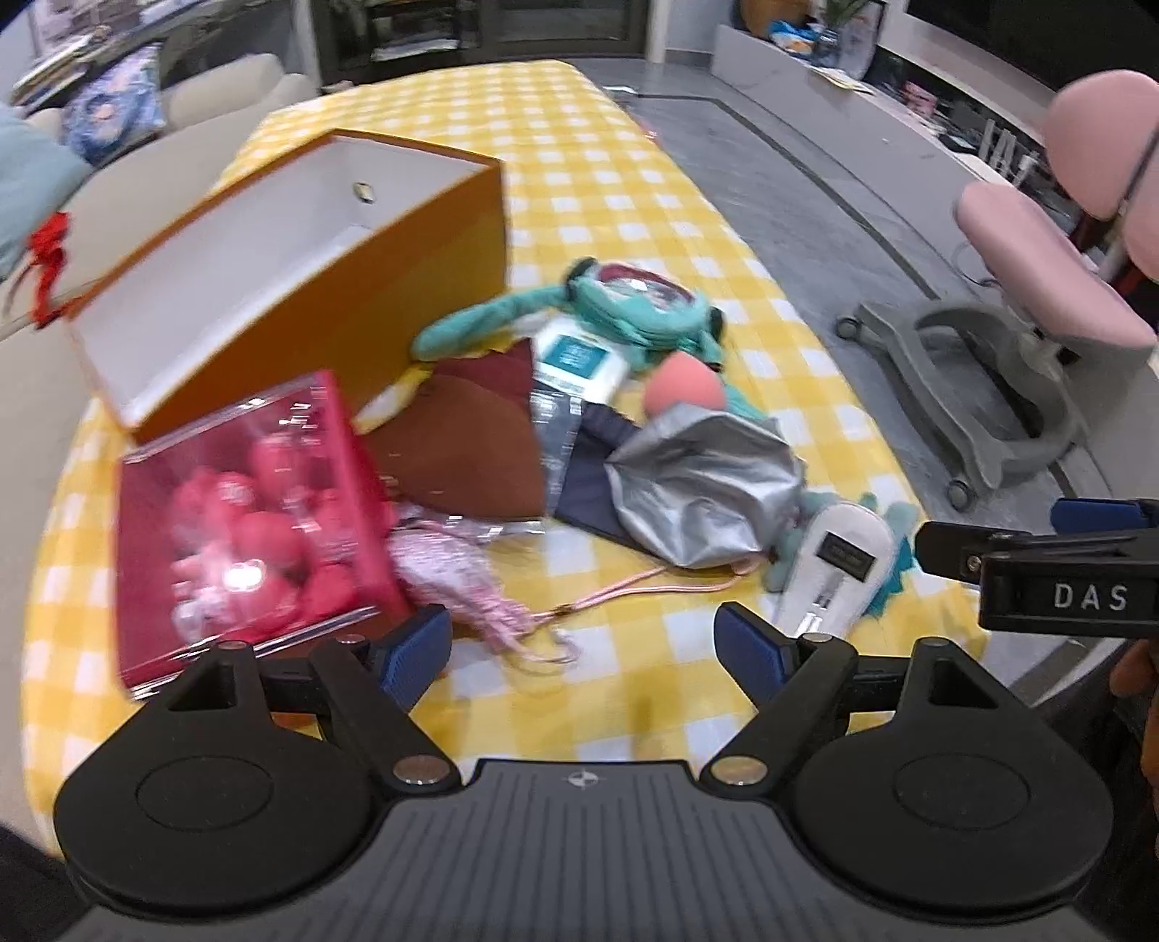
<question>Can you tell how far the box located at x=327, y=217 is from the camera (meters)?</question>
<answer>0.437 m.</answer>
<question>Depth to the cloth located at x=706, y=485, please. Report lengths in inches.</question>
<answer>11.4 in.</answer>
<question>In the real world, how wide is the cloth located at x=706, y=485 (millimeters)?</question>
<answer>106 mm.</answer>
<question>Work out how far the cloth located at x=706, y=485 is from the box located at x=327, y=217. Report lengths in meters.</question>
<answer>0.434 m.</answer>
